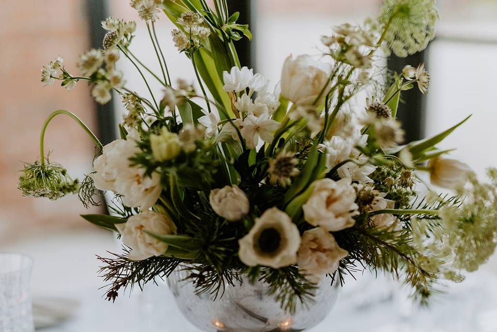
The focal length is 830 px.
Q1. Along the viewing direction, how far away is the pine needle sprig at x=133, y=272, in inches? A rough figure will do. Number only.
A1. 33

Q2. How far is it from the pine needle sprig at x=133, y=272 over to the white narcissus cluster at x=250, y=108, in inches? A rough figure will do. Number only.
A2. 8

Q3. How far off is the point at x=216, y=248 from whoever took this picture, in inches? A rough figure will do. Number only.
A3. 31

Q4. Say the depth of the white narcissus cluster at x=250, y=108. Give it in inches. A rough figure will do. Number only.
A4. 34

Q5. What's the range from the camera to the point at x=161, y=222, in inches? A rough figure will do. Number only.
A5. 32

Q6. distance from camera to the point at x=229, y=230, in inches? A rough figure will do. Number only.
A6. 32

